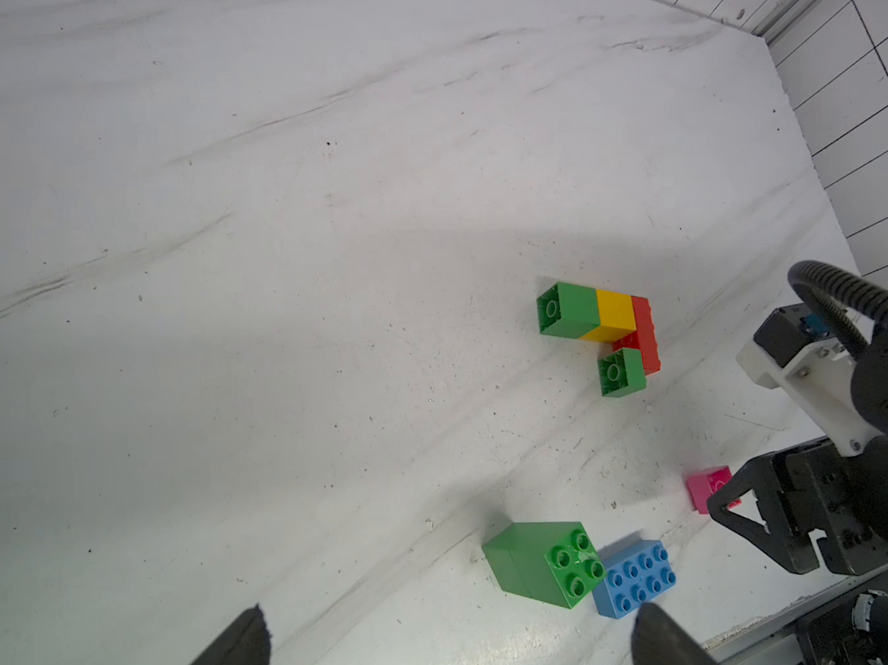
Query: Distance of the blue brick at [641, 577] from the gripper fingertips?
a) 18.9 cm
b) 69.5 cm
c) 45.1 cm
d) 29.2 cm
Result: d)
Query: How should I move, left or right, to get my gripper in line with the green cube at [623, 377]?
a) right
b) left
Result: a)
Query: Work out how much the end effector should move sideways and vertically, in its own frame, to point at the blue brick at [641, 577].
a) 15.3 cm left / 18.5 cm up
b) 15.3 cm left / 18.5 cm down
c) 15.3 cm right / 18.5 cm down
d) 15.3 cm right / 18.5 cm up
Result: c)
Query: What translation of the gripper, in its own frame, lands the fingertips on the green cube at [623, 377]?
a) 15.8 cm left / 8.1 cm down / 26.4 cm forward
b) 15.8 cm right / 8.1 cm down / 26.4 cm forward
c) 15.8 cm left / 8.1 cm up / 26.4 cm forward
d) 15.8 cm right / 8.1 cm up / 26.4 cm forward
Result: b)
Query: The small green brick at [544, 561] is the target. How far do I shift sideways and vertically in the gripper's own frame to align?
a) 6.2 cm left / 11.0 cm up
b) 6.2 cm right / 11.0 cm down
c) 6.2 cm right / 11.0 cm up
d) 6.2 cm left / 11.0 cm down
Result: b)
